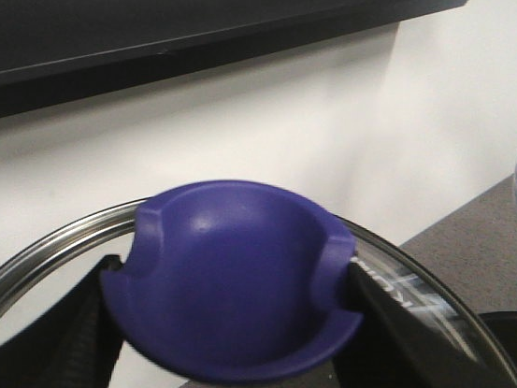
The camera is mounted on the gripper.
<question>Tell me if the blue bowl at (227, 291) is wider than 0.1 metres.</question>
<answer>No</answer>
<question>How far is the blue bowl at (227, 291) from me, looking through this camera (m)?</question>
<answer>0.110 metres</answer>
